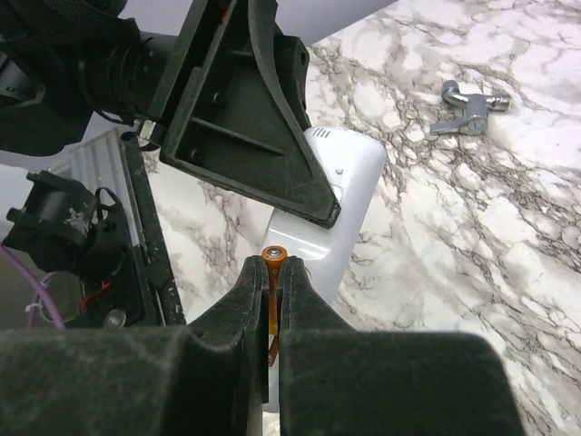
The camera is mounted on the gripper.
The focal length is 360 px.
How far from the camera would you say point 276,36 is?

20.8 cm

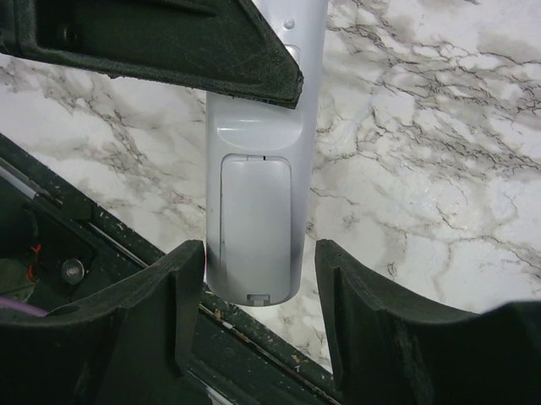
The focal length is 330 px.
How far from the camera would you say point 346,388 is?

9.3 cm

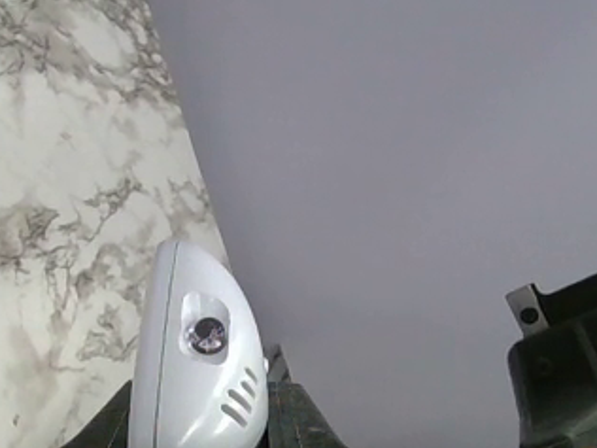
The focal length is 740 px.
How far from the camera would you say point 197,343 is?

10.5 cm

